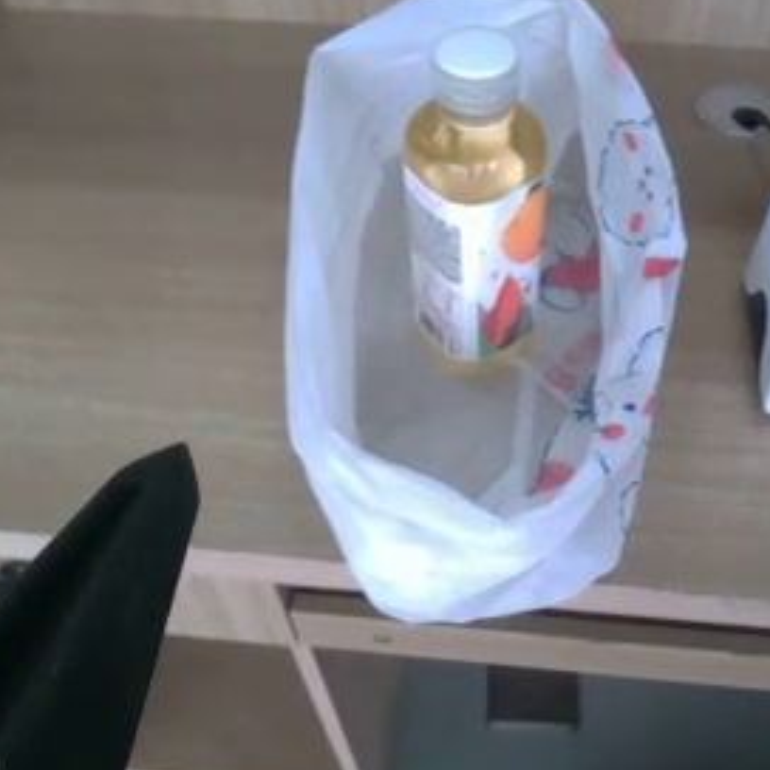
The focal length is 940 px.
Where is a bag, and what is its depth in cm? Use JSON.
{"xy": [510, 530], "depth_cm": 37.4}
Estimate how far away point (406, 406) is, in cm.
49.8
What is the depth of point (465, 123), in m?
0.396
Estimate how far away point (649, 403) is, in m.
0.421
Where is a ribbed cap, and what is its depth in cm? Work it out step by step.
Pixel: (474, 55)
Edge pixels: (437, 73), (516, 73)
Apparent size = 516 - 437 = 79 px
Actual size ≈ 3.2 cm
Distance = focal length × actual size / apparent size = 940 × 3.2 / 79 = 38.1 cm
